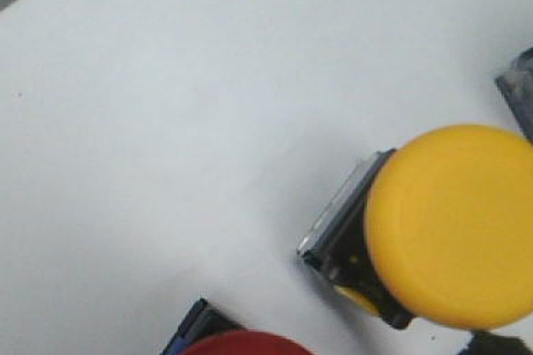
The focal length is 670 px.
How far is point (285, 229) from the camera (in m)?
0.20
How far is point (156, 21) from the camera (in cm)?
19.9
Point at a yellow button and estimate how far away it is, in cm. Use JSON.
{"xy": [470, 225], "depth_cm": 12.3}
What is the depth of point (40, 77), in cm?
19.6
